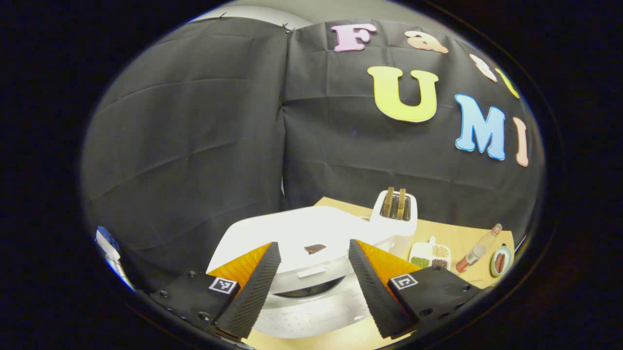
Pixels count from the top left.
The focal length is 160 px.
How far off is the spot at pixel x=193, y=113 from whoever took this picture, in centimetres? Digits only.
48.8
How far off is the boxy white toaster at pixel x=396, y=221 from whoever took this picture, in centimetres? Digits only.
36.6
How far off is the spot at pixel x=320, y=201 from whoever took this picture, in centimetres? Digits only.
82.5
